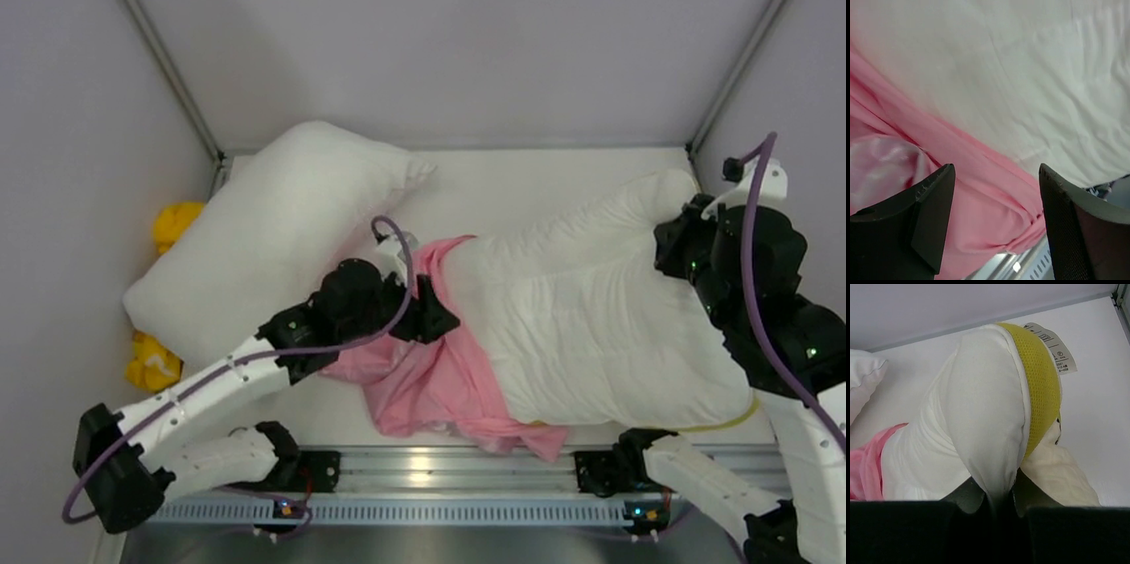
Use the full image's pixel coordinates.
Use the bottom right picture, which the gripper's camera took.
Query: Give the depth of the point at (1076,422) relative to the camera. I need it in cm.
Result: About 51.7 cm.
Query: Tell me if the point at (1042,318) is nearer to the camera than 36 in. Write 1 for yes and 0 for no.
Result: 1
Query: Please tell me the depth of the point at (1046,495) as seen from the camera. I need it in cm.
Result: Depth: 8.2 cm.
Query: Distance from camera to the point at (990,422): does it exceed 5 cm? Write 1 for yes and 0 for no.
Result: 1
